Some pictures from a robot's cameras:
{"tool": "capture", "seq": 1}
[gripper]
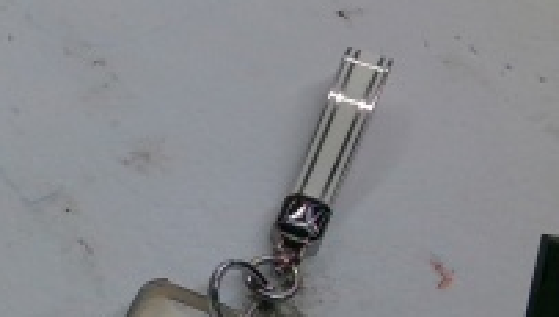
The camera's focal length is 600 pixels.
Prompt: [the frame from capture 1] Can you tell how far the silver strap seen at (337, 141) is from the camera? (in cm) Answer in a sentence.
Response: The depth at the silver strap seen at (337, 141) is 21.4 centimetres.

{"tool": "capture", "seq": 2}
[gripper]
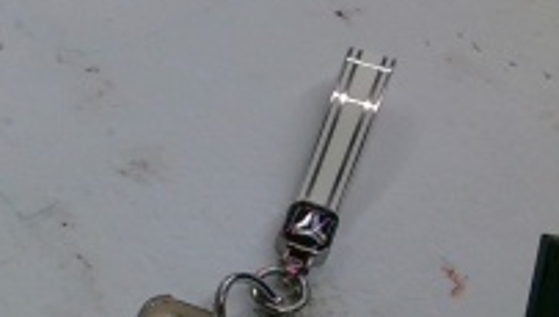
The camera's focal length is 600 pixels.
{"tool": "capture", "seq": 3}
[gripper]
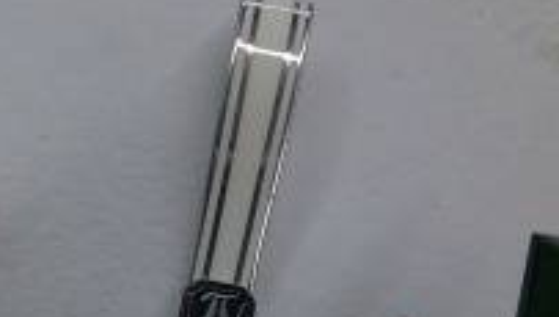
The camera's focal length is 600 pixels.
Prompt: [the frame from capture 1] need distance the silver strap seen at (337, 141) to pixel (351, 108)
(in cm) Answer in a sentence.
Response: The Euclidean distance from the silver strap seen at (337, 141) to pixel (351, 108) measures 1.6 centimetres.

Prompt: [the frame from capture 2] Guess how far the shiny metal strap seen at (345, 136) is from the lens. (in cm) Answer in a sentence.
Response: The shiny metal strap seen at (345, 136) sits 20.9 centimetres from the camera.

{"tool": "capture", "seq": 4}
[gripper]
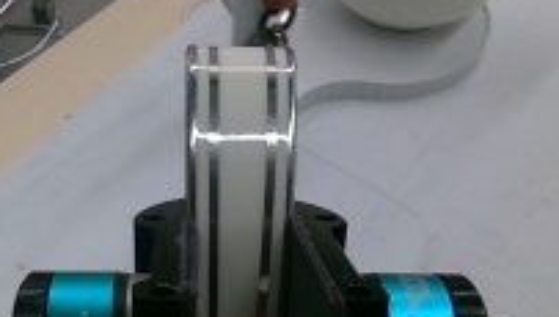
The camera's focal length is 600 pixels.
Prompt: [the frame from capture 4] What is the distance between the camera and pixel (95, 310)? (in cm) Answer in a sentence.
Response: Looking through the camera, pixel (95, 310) is about 7.8 centimetres away.

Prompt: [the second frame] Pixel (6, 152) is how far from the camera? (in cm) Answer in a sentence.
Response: The photo places pixel (6, 152) at a depth of 19.6 centimetres.

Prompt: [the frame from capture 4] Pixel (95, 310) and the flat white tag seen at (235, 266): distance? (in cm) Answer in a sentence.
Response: Between pixel (95, 310) and the flat white tag seen at (235, 266), the distance is 2.1 centimetres.

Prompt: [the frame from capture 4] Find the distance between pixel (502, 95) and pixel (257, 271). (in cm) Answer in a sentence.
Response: The real-world distance between pixel (502, 95) and pixel (257, 271) is approximately 39.6 centimetres.

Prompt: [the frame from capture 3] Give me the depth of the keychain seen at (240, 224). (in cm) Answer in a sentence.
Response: Relative to the camera, the keychain seen at (240, 224) sits at a depth of 13.5 centimetres.

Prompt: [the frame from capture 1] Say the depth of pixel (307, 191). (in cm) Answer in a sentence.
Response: Judging by eye, pixel (307, 191) is 20.3 centimetres from the camera.

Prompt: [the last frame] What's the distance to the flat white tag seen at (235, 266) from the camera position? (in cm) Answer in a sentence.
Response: Judging by eye, the flat white tag seen at (235, 266) is 8.5 centimetres from the camera.

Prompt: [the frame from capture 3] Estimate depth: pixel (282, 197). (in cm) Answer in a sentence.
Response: The z-distance from the camera to pixel (282, 197) is 15.0 centimetres.

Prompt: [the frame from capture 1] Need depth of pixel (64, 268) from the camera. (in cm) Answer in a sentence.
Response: The distance from the camera to pixel (64, 268) is 17.3 centimetres.

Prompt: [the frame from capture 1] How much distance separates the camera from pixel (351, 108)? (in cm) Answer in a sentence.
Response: Pixel (351, 108) lies at roughly 22.4 centimetres from the camera.

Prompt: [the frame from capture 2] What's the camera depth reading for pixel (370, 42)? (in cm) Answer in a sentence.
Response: The depth of pixel (370, 42) is 27.1 centimetres.

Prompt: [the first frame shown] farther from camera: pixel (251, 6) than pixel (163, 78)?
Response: Yep.

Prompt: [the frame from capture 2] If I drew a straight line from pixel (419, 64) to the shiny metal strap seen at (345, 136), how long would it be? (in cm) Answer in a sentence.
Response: From pixel (419, 64) to the shiny metal strap seen at (345, 136) it is 7.2 centimetres.

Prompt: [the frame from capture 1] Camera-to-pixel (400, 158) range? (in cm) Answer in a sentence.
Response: Pixel (400, 158) appears at a camera distance of 23.1 centimetres.

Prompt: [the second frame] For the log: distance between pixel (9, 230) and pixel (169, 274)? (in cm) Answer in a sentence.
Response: Pixel (9, 230) and pixel (169, 274) are 5.3 centimetres apart.

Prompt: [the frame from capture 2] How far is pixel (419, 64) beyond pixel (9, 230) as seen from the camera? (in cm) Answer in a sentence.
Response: Along the optical axis, pixel (419, 64) is offset behind pixel (9, 230) by 9.0 centimetres.

